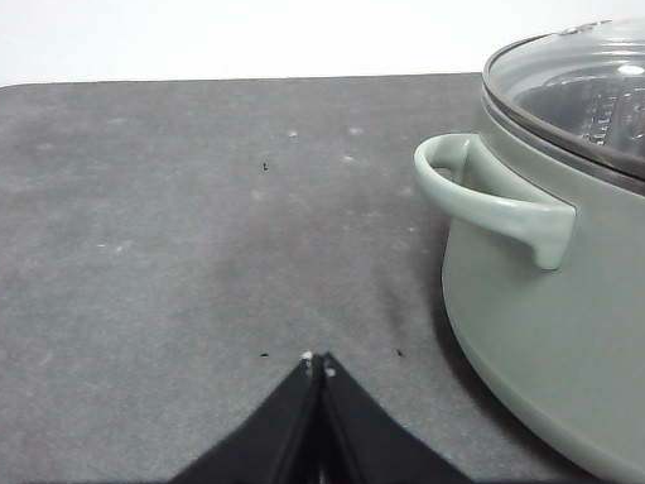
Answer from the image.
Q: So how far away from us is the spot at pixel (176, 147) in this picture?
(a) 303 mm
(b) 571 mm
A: b
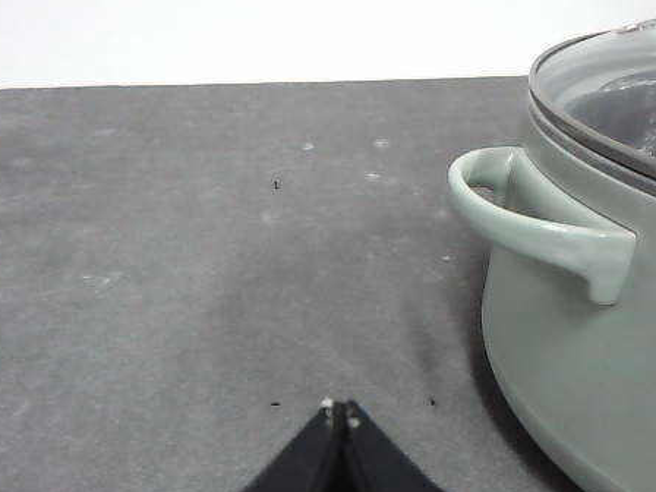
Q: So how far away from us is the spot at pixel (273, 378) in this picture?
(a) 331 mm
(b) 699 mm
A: a
